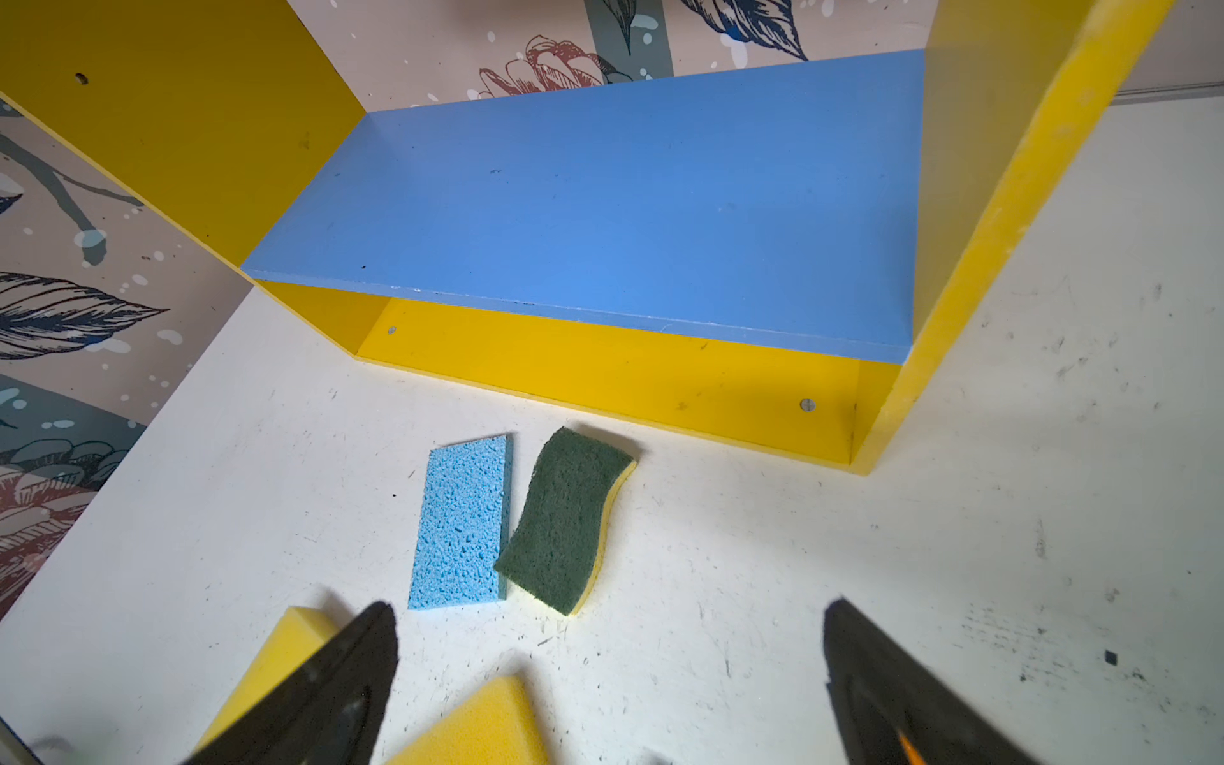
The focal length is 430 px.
Give me the width of the dark-green scouring sponge near [550, 561], please. Round it.
Answer:
It's about 7 cm across.
Of the yellow sponge near [486, 734] and the blue sponge near [461, 537], which lies nearer to the camera?
Answer:
The yellow sponge is the nearer one.
